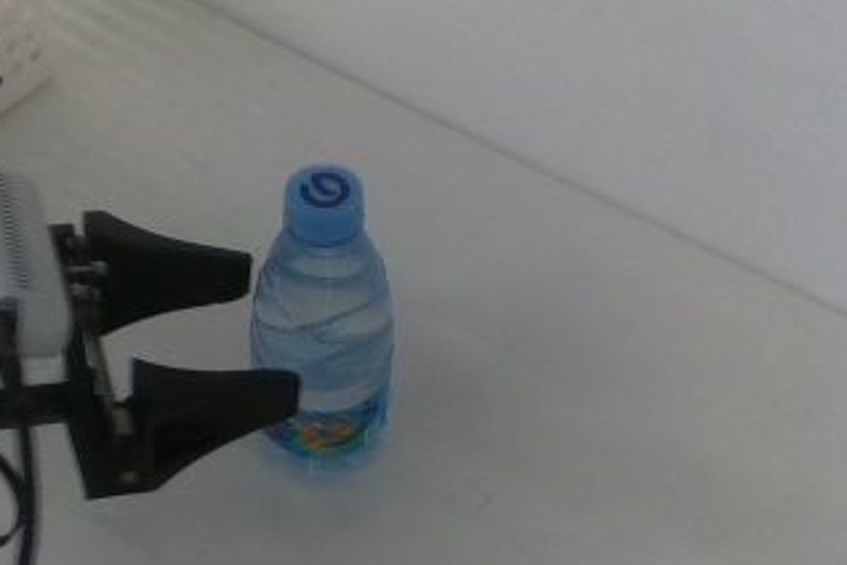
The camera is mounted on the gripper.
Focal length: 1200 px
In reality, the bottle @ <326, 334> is 5.9 cm wide.
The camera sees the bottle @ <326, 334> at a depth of 49.6 cm.
